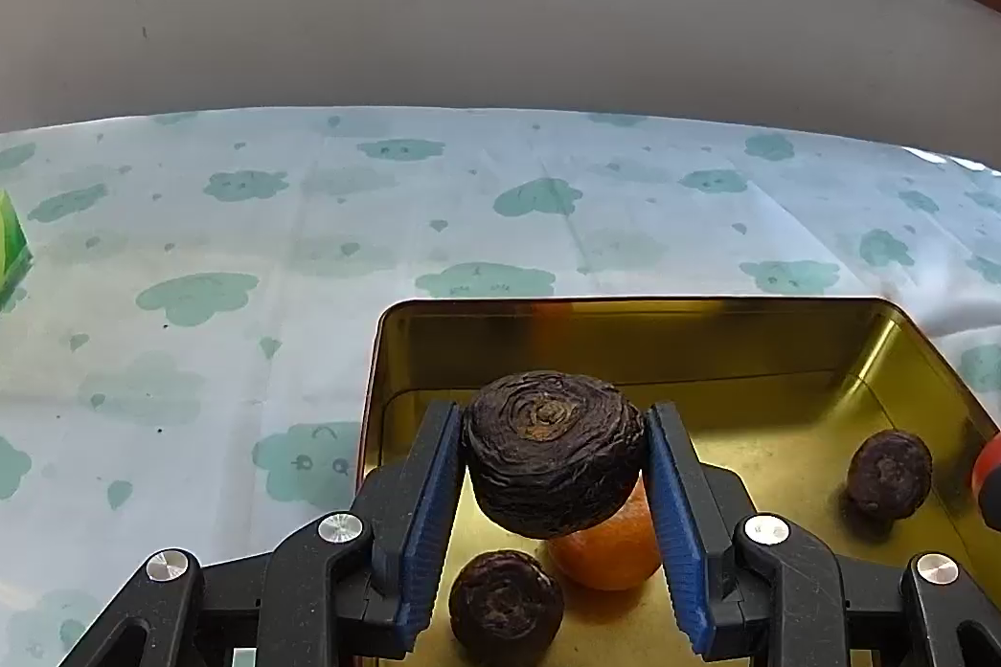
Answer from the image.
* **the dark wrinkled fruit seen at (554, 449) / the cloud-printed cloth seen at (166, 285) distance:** 267 millimeters
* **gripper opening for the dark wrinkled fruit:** 35 millimeters
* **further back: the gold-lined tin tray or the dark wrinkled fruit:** the gold-lined tin tray
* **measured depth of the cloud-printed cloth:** 271 millimeters
